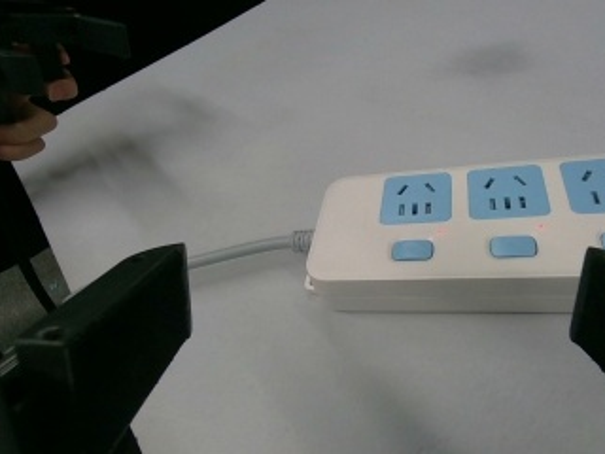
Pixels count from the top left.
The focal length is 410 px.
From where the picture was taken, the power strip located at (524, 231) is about 167 millimeters away.
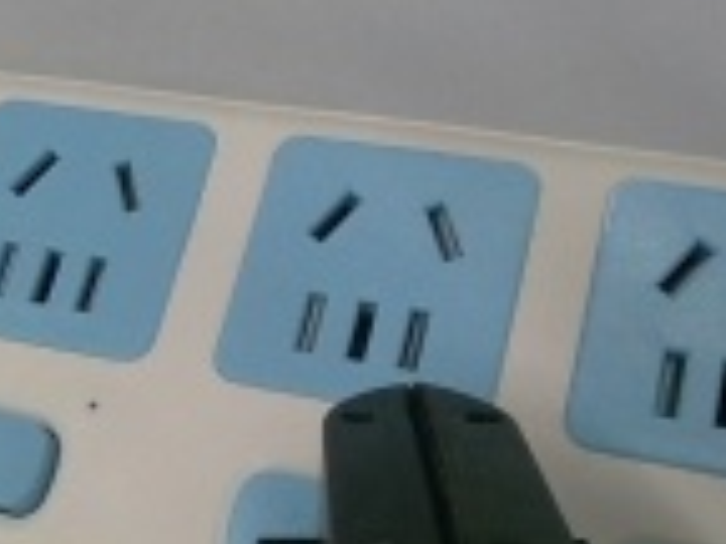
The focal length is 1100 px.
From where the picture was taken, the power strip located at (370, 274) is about 134 millimeters away.
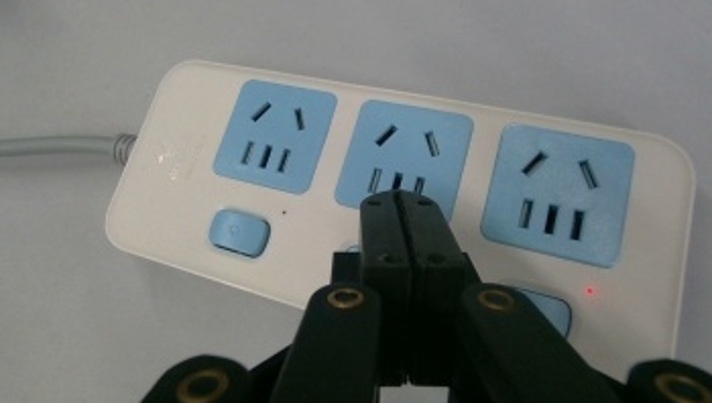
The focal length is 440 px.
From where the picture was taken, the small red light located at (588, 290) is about 110 millimeters away.
